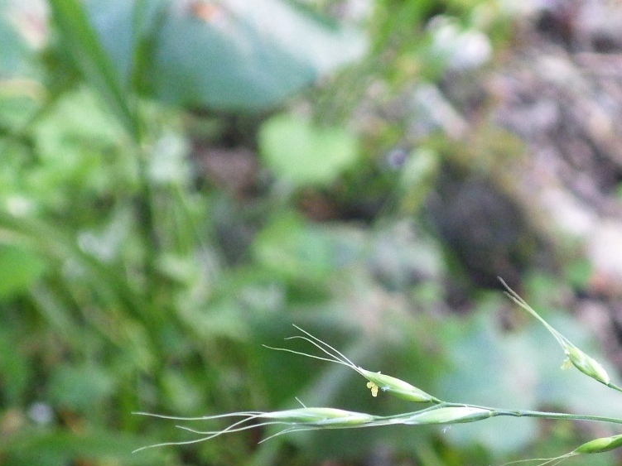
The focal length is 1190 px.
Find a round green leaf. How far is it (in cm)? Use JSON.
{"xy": [306, 150], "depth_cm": 50.1}
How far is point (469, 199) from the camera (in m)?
0.631
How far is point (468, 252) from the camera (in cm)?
62.3
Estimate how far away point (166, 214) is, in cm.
49.9
